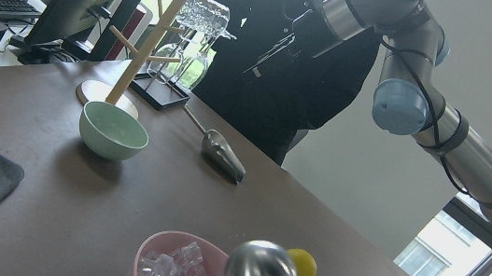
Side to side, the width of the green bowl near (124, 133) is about 12.9 cm.
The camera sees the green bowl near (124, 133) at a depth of 84.4 cm.
